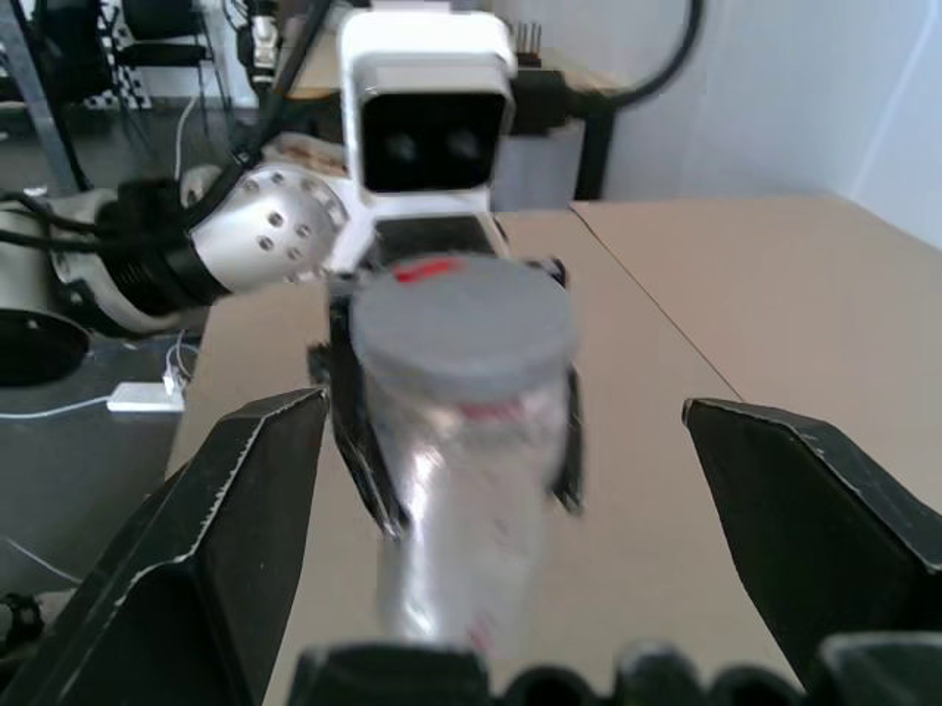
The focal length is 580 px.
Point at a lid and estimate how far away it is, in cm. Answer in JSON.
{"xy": [457, 327], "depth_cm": 10.6}
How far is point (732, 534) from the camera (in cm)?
8.9
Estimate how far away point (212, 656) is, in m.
0.063
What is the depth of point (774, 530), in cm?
7.8
